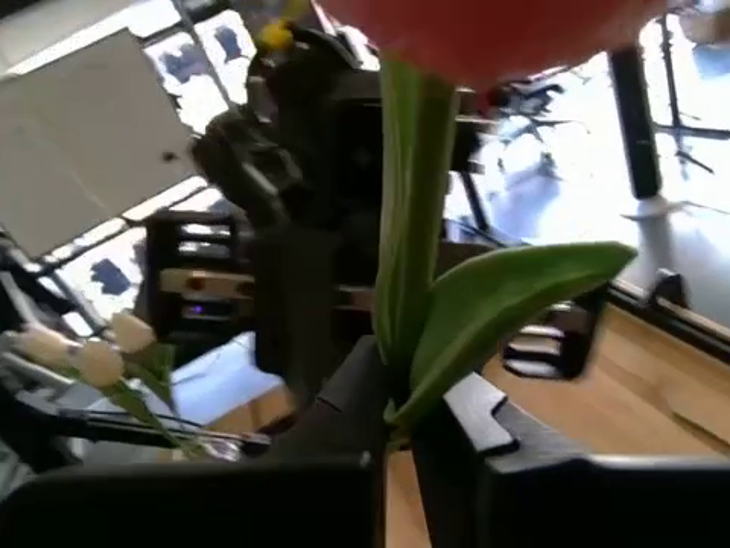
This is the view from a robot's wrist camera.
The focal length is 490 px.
(1) Looking at this photo, what's the depth of pixel (502, 226)?
Solution: 2.87 meters.
(2) Relative to the camera, is pixel (341, 376) farther off than pixel (108, 130)?
Solution: Nope.
(3) Depth estimate for pixel (641, 206), please.
Solution: 2.40 meters.
(4) Given pixel (701, 44) and pixel (81, 169), return the one farther from the camera.
Solution: Pixel (701, 44).
(5) what depth is pixel (657, 54) at
Solution: 2.72 meters.
